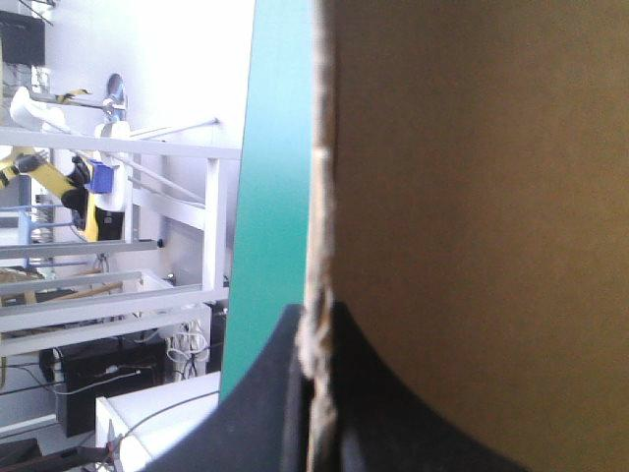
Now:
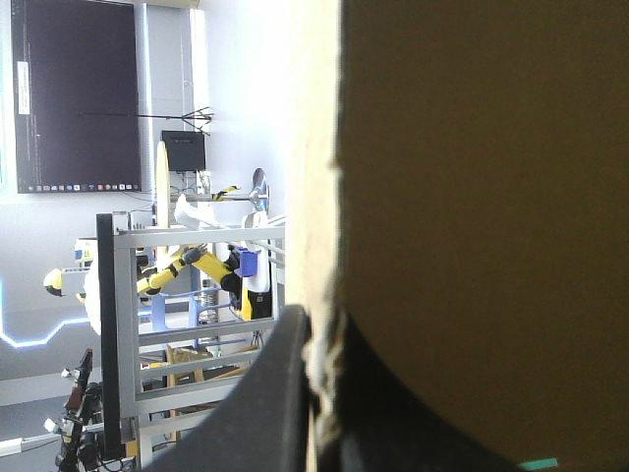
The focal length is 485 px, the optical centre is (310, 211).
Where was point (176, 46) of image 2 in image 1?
out of view
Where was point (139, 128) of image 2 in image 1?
out of view
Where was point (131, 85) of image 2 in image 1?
out of view
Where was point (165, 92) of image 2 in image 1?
out of view
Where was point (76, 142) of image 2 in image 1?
out of view
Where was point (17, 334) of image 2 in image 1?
out of view
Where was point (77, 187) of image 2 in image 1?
out of view
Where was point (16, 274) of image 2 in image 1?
out of view
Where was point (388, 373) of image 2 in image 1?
on the gripper
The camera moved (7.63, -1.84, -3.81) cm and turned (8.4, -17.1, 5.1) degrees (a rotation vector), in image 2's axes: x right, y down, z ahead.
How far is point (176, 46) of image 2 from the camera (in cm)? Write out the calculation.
Match in image 1: out of view, so can't triangulate
Estimated depth ≈ 581.7 cm
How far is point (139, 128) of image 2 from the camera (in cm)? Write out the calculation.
Match in image 1: out of view, so can't triangulate
Estimated depth ≈ 562.0 cm
